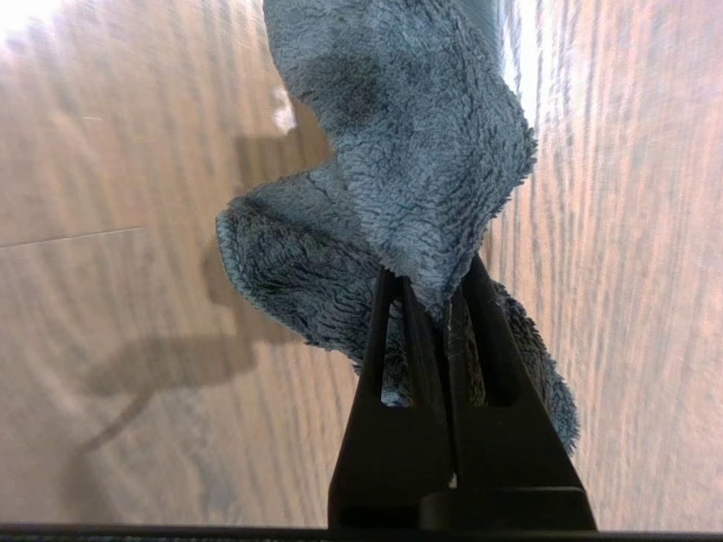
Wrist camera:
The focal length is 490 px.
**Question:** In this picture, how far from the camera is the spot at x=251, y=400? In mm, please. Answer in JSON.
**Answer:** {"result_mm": 243}

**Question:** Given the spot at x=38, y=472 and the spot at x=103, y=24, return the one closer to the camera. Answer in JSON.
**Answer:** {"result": "spot at x=103, y=24"}

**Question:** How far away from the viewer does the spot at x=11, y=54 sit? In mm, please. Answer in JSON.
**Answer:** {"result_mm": 177}

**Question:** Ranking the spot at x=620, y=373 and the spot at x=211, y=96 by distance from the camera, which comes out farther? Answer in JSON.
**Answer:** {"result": "spot at x=620, y=373"}

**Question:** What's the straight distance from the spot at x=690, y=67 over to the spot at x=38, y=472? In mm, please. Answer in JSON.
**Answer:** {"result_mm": 362}

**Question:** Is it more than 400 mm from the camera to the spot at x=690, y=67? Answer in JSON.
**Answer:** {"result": false}

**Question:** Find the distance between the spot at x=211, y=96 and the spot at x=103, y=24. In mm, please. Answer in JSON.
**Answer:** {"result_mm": 42}

